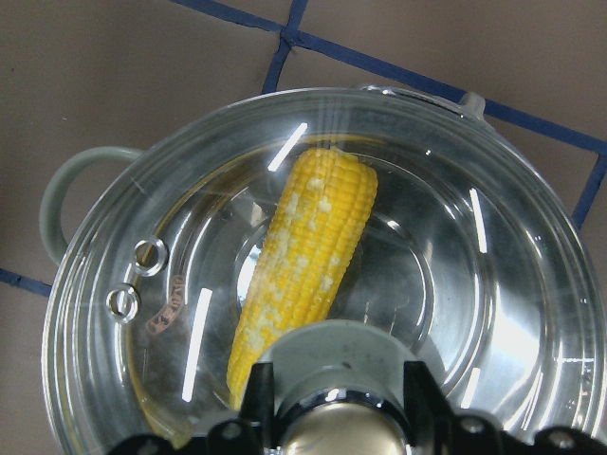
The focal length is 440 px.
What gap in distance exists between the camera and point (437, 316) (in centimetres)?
28.9

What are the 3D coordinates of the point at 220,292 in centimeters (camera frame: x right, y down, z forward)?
(-5.7, 4.3, 27.9)

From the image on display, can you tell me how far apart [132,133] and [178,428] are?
204 millimetres

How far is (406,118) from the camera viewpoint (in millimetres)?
194

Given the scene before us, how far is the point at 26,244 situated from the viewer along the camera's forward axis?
0.334 metres

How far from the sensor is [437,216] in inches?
10.16

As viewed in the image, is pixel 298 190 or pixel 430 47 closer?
pixel 298 190

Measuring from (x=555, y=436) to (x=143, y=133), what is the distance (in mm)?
304

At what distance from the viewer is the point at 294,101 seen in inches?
7.44

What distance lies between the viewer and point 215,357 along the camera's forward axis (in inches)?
10.85

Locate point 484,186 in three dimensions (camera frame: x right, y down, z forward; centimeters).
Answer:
(8.3, -1.8, 20.9)

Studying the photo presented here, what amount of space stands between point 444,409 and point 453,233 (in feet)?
0.505

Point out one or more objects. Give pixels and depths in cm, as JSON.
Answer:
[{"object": "lid", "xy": [456, 283], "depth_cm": 27.6}, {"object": "corn", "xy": [308, 255], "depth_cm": 23.1}]

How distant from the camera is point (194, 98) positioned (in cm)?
31.5

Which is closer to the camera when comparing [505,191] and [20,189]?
[505,191]

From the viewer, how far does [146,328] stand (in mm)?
233

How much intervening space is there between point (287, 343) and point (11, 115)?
0.294 meters

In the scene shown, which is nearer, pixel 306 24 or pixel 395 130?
pixel 395 130
